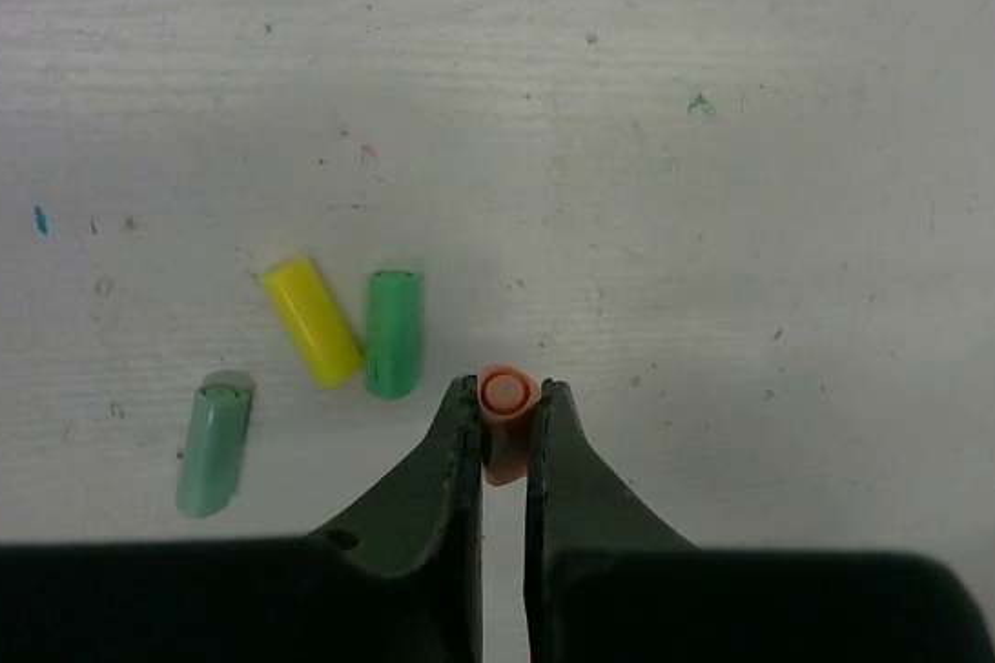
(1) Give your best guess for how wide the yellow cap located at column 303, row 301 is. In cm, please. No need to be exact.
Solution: 1 centimetre
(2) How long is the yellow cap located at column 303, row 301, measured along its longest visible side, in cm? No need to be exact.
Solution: Maybe 3 centimetres.
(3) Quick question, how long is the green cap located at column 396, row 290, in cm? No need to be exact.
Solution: I make the green cap located at column 396, row 290 about 3 centimetres.
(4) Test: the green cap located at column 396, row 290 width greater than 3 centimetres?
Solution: no
